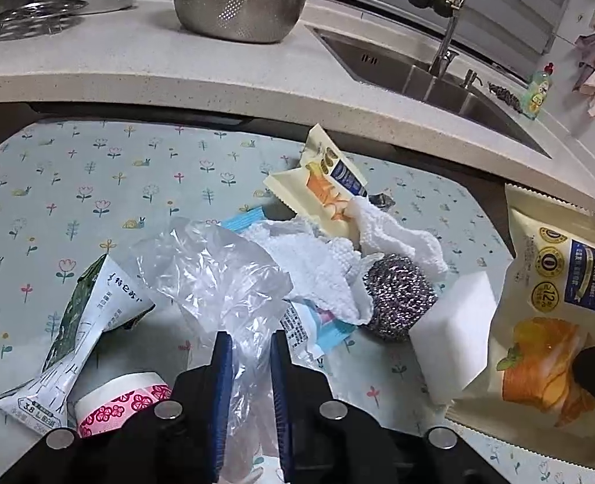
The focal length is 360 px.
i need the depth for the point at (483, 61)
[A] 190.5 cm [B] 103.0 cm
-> [B]
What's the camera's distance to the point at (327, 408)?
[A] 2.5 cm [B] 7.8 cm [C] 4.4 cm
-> [B]
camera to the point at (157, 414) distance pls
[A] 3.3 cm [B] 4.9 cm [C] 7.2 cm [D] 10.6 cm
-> [C]
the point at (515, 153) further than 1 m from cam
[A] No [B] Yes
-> [A]
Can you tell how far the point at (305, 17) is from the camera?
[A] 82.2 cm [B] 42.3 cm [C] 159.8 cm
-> [A]
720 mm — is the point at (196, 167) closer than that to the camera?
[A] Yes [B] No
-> [A]
